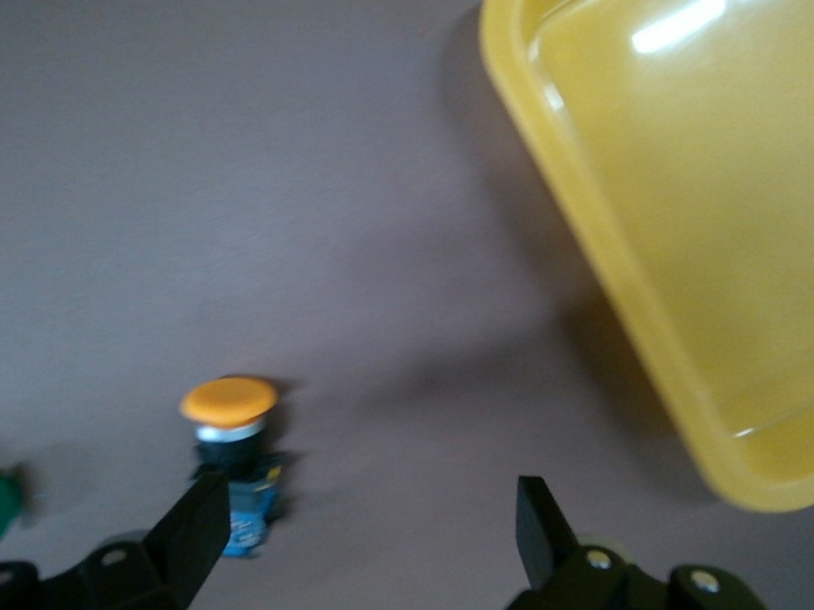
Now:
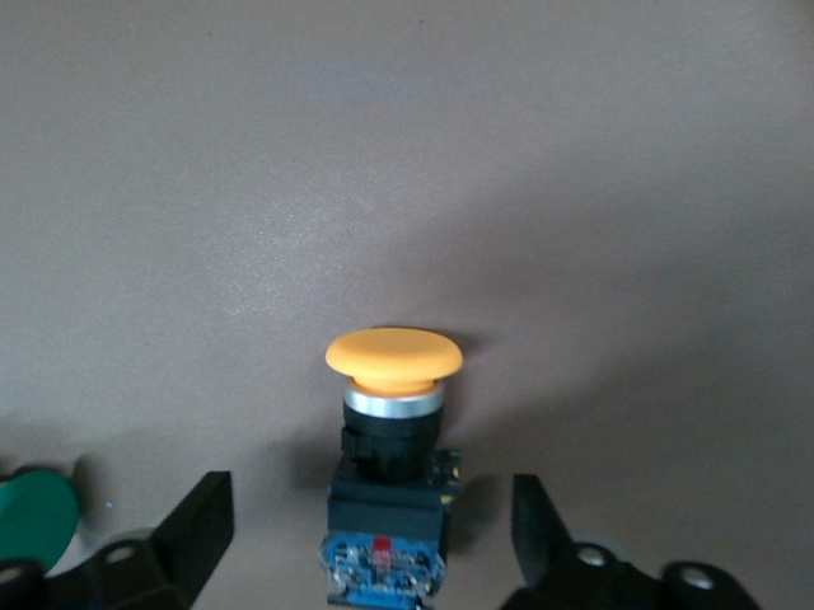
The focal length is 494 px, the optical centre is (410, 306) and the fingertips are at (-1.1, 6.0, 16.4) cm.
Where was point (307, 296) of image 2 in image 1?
[179, 355]
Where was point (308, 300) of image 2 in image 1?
[178, 358]
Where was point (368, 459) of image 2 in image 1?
[214, 465]
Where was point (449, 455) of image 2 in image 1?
[271, 458]
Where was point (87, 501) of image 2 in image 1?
[25, 495]
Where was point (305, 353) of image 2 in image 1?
[177, 393]
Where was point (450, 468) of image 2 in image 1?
[271, 467]
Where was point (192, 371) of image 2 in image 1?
[98, 404]
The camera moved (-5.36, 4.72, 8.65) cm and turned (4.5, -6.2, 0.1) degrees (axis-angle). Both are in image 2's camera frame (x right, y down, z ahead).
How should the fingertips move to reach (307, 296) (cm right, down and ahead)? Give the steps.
Match in image 1: (179, 355)
Lens distortion: small
Without the rotation = (179, 355) rotated by (-4.5, 6.2, -0.1) degrees = (239, 392)
Shift in y = 392 - 296 = 96 px
Pixels from centre = 392 - 306 = 86 px
Depth = (focal length * move down - pixels from centre * move ahead) / shift = (494 * 4.72 - 86 * 8.65) / 96 = (2331.68 - 743.9) / 96 = 1587.78 / 96 = 16.5 cm
Right of the camera = (x - centre x) * depth / focal length = (307 - 410) * 16.5 / 494 = -3.4 cm
Down from the camera = (y - centre y) * depth / focal length = (296 - 306) * 16.5 / 494 = -0.3 cm
Offset = (right, down, depth) - fingertips = (-3.4, -0.3, 16.5) - (-1.1, 6.0, 16.4) = (-2.3, -6.3, 0.1) cm
Between the fingers? no
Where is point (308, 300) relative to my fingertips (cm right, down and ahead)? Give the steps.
Match in image 1: (178, 358)
Lens distortion: small
Without the rotation = (178, 358) rotated by (-4.5, 6.2, -0.1) degrees = (238, 395)
Shift in y = 395 - 300 = 95 px
Pixels from centre = 395 - 306 = 89 px
Depth = (focal length * move down - pixels from centre * move ahead) / shift = (494 * 4.72 - 89 * 8.65) / 95 = (2331.68 - 769.85) / 95 = 1561.83 / 95 = 16.4 cm
Right of the camera = (x - centre x) * depth / focal length = (308 - 410) * 16.4 / 494 = -3.4 cm
Down from the camera = (y - centre y) * depth / focal length = (300 - 306) * 16.4 / 494 = -0.2 cm
Offset = (right, down, depth) - fingertips = (-3.4, -0.2, 16.4) - (-1.1, 6.0, 16.4) = (-2.3, -6.2, 0.0) cm
Between the fingers? no
